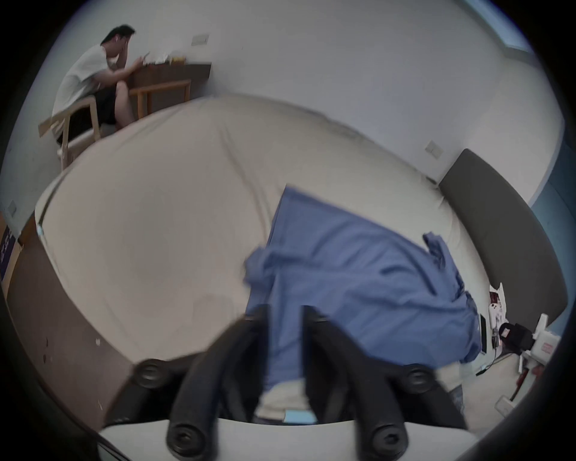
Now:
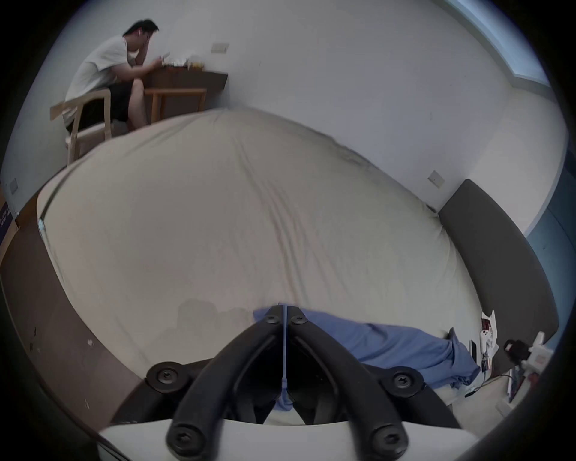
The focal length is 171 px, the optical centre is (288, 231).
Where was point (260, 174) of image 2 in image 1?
[243, 151]
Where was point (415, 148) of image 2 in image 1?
[409, 119]
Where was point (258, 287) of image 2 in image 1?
[237, 256]
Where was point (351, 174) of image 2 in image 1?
[342, 146]
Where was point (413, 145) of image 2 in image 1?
[407, 116]
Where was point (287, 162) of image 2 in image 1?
[272, 138]
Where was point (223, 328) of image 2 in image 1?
[201, 299]
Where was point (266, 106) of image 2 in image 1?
[253, 90]
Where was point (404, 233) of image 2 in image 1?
[401, 202]
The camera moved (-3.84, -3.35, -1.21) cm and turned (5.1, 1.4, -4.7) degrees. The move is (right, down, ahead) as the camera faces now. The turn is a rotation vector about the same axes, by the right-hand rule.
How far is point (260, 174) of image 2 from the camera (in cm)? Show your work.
In image 1: (243, 151)
Lens distortion: too large to triangulate
Depth ≈ 45.2 cm
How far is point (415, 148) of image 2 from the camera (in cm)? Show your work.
In image 1: (409, 119)
Lens distortion: too large to triangulate
Depth ≈ 101.7 cm
